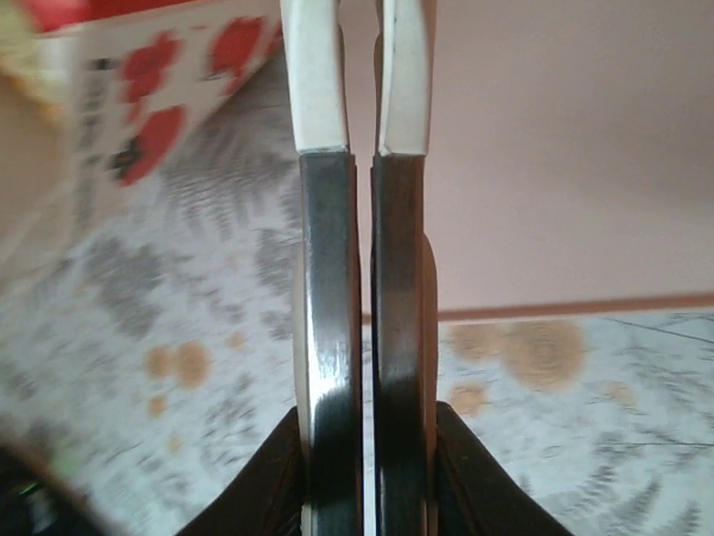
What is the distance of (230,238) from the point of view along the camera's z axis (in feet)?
1.271

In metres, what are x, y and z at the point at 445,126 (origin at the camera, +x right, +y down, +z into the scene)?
(0.059, -0.095, 0.308)

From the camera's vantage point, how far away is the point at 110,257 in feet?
1.499

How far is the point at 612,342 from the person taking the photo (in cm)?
25.0

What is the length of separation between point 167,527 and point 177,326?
16.6 centimetres

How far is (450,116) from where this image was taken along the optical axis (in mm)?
307

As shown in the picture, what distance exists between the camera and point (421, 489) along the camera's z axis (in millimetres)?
75

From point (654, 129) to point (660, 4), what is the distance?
7.3 centimetres

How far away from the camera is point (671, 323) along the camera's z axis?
23.9cm

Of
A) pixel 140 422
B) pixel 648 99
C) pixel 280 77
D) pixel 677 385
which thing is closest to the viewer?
pixel 677 385

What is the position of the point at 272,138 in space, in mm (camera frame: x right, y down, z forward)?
(-69, -107, 380)

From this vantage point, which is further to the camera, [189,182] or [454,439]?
[189,182]

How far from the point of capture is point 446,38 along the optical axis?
0.315 metres

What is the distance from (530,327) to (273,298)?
0.189m

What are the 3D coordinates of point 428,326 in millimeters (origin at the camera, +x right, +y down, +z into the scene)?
(12, 10, 77)

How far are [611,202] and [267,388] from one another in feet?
0.867

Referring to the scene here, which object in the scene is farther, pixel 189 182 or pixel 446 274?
pixel 189 182

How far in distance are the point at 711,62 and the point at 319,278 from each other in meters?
0.280

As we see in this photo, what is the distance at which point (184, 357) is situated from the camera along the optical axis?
1.296ft

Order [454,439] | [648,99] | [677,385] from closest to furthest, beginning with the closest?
1. [454,439]
2. [677,385]
3. [648,99]

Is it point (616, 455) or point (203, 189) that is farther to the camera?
point (203, 189)

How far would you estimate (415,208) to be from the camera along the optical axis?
0.074 m

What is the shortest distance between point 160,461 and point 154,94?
305 millimetres
